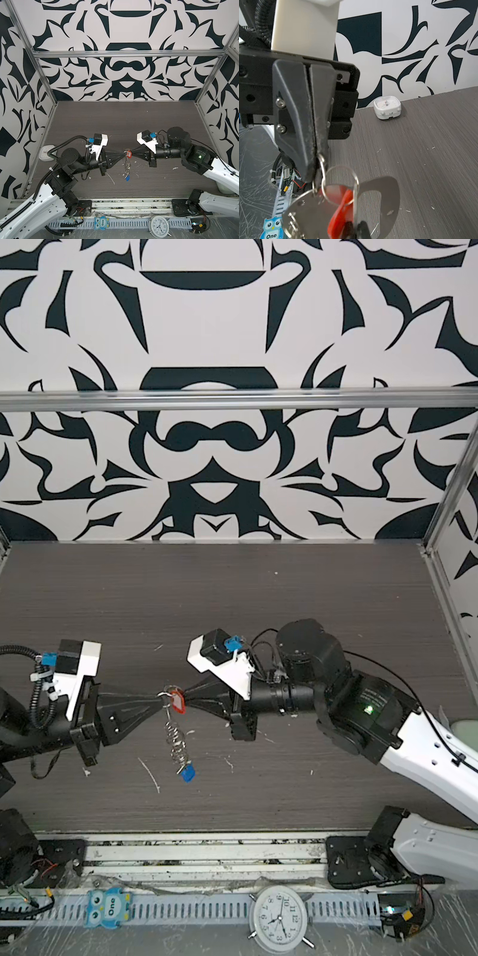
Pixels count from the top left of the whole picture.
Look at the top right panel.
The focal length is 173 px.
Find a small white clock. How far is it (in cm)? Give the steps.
Location: (386, 108)
Opposite edges: (374, 110), (401, 104)
Apparent size = √((401 − 374)² + (110 − 104)²) = 28 px
True size ≈ 9.7 cm
Depth = focal length × true size ÷ apparent size = 173 × 9.7 ÷ 28 = 59.9 cm
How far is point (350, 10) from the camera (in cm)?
54.3
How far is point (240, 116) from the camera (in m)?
0.147
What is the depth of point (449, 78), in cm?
74.4
